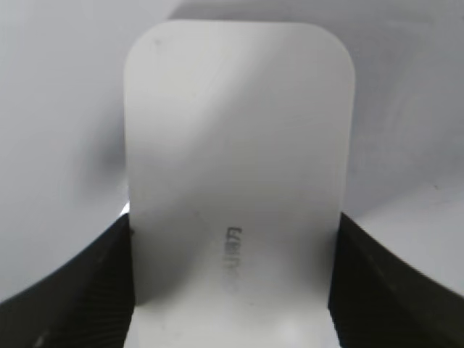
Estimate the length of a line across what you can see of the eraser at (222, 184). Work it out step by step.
True size ≈ 6.3 cm
Opposite edges: (128, 184), (344, 184)
Apparent size = 344 − 128 = 216 px
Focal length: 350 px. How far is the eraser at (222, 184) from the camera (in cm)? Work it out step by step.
Depth = focal length × true size / apparent size = 350 × 6.3 / 216 = 10.2 cm
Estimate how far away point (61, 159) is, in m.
0.14
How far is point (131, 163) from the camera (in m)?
0.10
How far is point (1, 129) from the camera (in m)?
0.14
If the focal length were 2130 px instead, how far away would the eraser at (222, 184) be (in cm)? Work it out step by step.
Depth = focal length × true size / apparent size = 2130 × 6.3 / 216 = 62.1 cm
